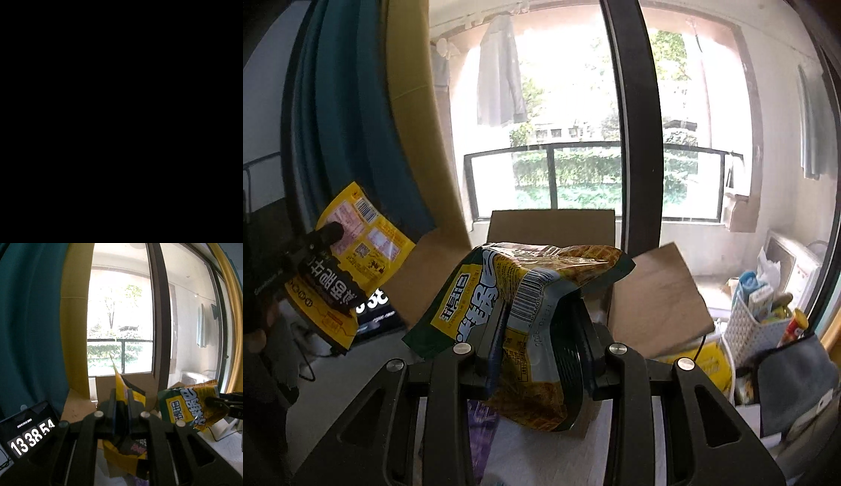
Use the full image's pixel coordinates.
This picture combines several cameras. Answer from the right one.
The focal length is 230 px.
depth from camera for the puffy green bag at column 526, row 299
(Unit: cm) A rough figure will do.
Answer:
The estimated depth of the puffy green bag at column 526, row 299 from the camera is 10 cm.
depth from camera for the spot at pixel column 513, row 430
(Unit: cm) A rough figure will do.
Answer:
The estimated depth of the spot at pixel column 513, row 430 from the camera is 24 cm.
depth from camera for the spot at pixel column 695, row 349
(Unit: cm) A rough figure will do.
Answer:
The estimated depth of the spot at pixel column 695, row 349 from the camera is 25 cm.
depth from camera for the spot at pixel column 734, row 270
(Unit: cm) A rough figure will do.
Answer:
The estimated depth of the spot at pixel column 734, row 270 from the camera is 158 cm.
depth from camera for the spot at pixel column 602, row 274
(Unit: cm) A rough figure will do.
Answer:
The estimated depth of the spot at pixel column 602, row 274 from the camera is 11 cm.
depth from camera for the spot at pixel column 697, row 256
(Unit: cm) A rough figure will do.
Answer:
The estimated depth of the spot at pixel column 697, row 256 from the camera is 169 cm.
